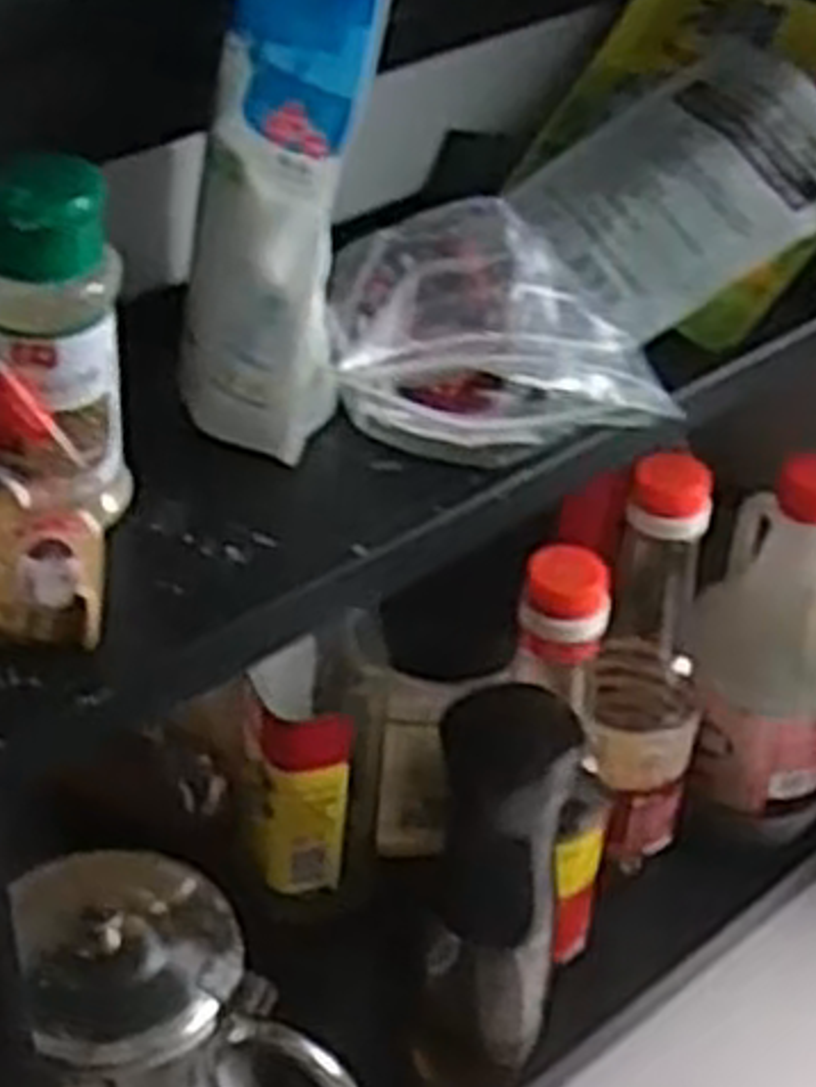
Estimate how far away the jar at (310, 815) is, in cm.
75.3
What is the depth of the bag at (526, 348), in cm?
59.5
